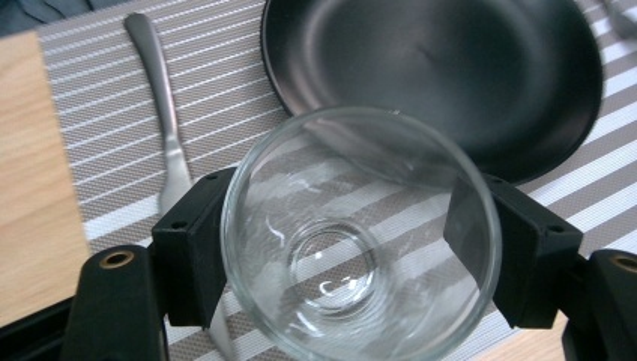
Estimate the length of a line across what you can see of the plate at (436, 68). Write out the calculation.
True span ≈ 19.0 cm
Opposite edges: (278, 91), (601, 91)
Span in pixels = 601 - 278 = 323 px
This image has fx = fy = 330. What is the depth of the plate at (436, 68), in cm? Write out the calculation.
Depth = focal length × true span / span in pixels = 330 × 19.0 / 323 = 19.4 cm
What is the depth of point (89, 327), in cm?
5.2
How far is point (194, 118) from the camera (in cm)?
20.3
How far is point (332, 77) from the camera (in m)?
0.20
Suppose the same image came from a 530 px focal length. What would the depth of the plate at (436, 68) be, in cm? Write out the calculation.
Depth = focal length × true span / span in pixels = 530 × 19.0 / 323 = 31.2 cm
